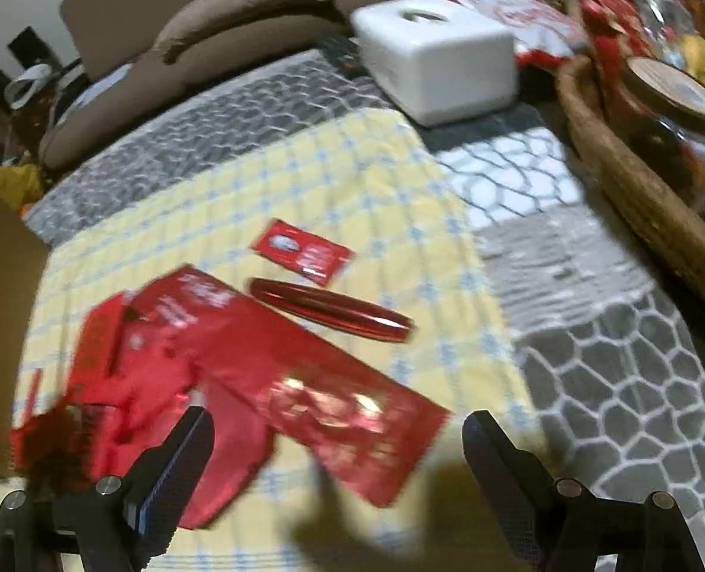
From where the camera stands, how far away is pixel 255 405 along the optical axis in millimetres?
191

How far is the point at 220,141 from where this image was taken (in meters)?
0.412

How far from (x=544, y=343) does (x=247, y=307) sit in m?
0.193

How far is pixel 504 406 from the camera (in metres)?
0.181

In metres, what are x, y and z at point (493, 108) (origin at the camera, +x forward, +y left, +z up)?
(0.316, -0.141, 0.178)

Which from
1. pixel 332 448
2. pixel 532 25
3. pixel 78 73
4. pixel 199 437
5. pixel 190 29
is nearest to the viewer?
pixel 199 437

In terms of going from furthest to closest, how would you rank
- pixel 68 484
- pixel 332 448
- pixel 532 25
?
pixel 532 25
pixel 68 484
pixel 332 448

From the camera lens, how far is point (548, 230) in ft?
0.781

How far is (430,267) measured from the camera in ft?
0.782

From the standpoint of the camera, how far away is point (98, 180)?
1.551 feet

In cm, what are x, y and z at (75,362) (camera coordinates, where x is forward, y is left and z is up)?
(26.1, 25.5, -6.6)

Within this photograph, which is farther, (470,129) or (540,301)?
(470,129)

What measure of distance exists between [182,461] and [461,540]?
148 millimetres

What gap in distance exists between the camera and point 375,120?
1.133ft

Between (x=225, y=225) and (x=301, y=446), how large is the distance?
210 mm

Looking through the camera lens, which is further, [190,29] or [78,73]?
[78,73]

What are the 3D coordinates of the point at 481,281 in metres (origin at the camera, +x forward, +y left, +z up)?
(0.225, -0.083, 0.003)

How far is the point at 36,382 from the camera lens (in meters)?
0.274

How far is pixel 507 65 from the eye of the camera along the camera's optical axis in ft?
0.896

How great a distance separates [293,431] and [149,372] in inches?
4.59

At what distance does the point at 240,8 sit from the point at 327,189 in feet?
2.727

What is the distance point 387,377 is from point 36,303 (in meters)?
0.461

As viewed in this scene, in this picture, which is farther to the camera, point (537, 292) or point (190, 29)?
point (190, 29)
